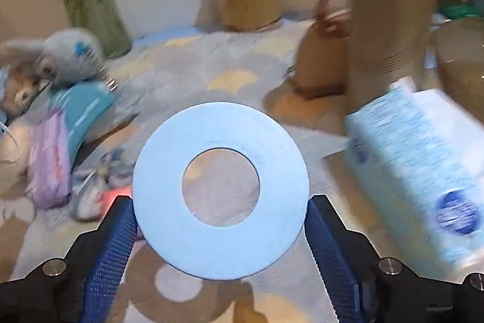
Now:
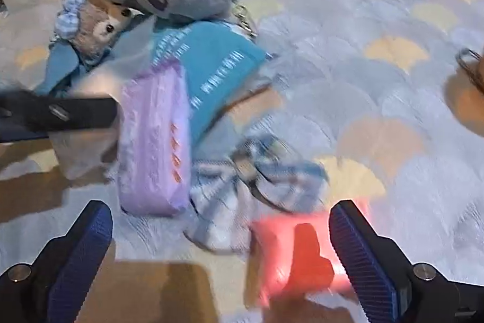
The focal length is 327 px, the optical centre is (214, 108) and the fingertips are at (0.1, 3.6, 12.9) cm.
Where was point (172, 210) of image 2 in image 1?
[59, 201]
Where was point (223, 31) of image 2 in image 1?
[90, 87]
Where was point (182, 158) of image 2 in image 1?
[62, 167]
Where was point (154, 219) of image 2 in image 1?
[51, 209]
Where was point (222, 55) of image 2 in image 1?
[87, 102]
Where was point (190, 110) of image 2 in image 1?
[67, 138]
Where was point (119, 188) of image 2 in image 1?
[28, 191]
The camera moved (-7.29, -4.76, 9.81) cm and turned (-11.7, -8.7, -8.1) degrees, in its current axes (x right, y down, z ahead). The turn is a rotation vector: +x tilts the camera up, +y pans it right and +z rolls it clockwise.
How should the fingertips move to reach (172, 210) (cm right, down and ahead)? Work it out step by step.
Match in image 1: (59, 201)
Lens distortion: significant, but it mostly cancels in the depth
Without the rotation = (59, 201) rotated by (11.7, 8.7, 8.1) degrees = (114, 111)
Parallax in y = 111 - 210 = -99 px
Pixels from centre = 111 - 108 = 3 px
Depth = (focal length * move down - pixels from centre * move ahead) / parallax = (327 * (-4.76) - 3 * 9.81) / (-99) = (-1556.52 - 29.43) / (-99) = -1585.95 / (-99) = 16.0 cm
Right of the camera ~ -2.2 cm
Down from the camera ~ 5.2 cm
Offset = (right, down, depth) - fingertips = (-2.2, 5.2, 16.0) - (0.1, 3.6, 12.9) = (-2.3, 1.6, 3.1) cm
Between the fingers? no
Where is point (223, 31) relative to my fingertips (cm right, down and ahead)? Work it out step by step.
Match in image 1: (90, 87)
Lens distortion: too large to triangulate
Estimated depth ~ 20.5 cm
Right of the camera ~ 0.5 cm
Down from the camera ~ -5.0 cm
Offset = (right, down, depth) - fingertips = (0.5, -5.0, 20.5) - (0.1, 3.6, 12.9) = (0.4, -8.6, 7.6) cm
Between the fingers? no
